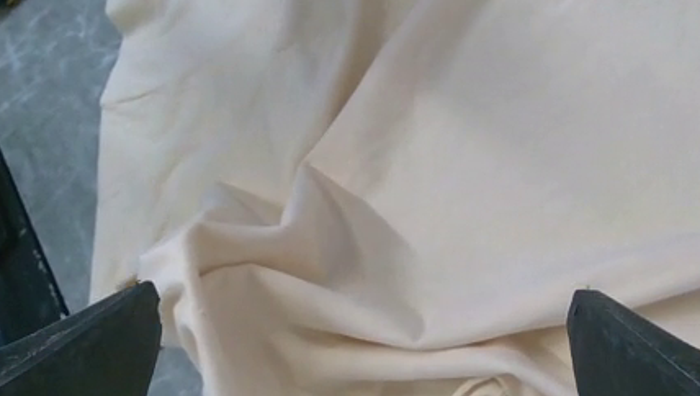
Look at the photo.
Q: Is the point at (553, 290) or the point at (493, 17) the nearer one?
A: The point at (553, 290) sits closer.
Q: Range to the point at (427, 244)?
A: The camera is 34.6 centimeters from the point at (427, 244).
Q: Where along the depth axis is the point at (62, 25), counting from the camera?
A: Roughly 59.2 centimeters.
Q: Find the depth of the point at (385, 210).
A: Approximately 36.5 centimeters.
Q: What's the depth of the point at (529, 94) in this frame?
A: That's 33.9 centimeters.
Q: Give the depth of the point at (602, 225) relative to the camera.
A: 30.2 centimeters from the camera.
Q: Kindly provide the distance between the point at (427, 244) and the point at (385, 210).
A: That's roughly 3.2 centimeters.
